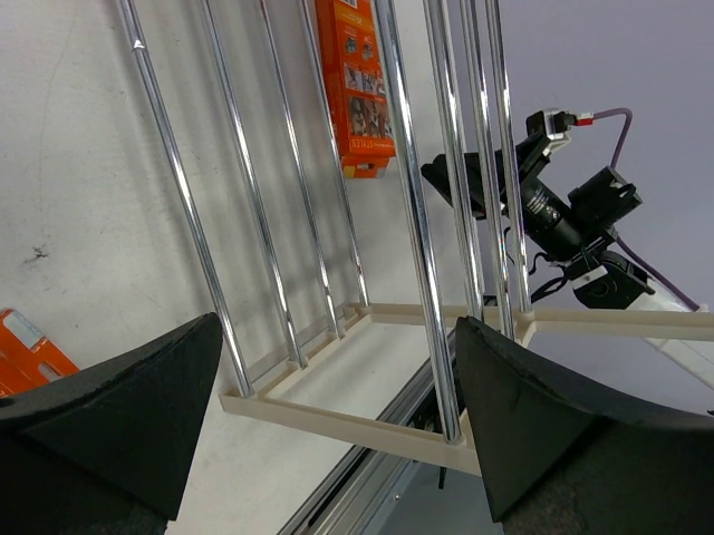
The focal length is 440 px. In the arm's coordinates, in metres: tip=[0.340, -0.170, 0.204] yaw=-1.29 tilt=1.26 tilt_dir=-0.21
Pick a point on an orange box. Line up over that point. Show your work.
Orange box: at (348, 41)
Going straight down, the gripper lands at: (84, 317)
Offset right in the image ≈ 0.218 m
Offset up in the image ≈ 0.284 m
Image right, in the arm's axes = (cos(yaw), sin(yaw)) = (cos(-1.29), sin(-1.29)) = (0.277, -0.961)
Image up, in the arm's axes = (-sin(yaw), cos(yaw)) = (0.961, 0.277)
Move = offset right × image right + offset up × image up = 0.218 × (0.277, -0.961) + 0.284 × (0.961, 0.277) = (0.333, -0.131) m
Target = tip + move = (0.340, -0.170) + (0.333, -0.131) = (0.673, -0.301) m
Distance to move = √(0.333² + (-0.131)²) = 0.358 m
Lined up before the move (within 0.02 m)? 0.358 ≥ 0.02, so no
